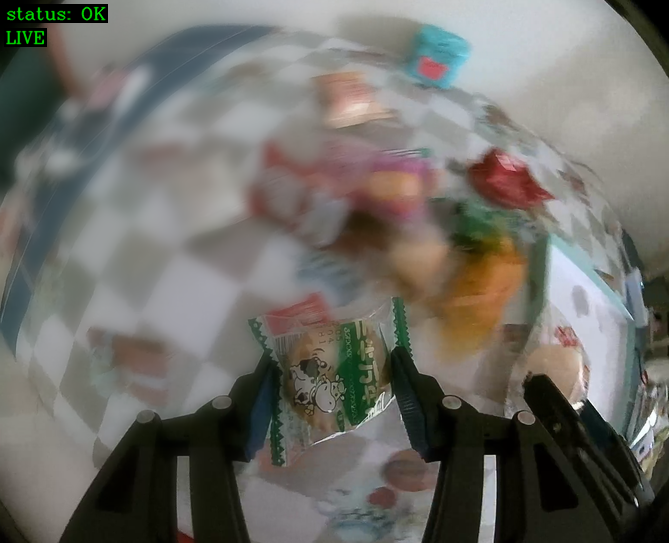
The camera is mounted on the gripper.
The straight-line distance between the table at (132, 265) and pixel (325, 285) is 16.9 cm.
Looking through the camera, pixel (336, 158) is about 18.7 cm away.
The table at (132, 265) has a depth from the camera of 17.9 cm.
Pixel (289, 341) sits 10.2 cm from the camera.
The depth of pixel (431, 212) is 23.1 cm.
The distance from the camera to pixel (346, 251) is 20.7 cm.
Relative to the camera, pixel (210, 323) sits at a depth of 17.6 cm.
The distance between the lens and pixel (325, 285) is 19.6 cm.
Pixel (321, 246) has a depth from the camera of 20.5 cm.
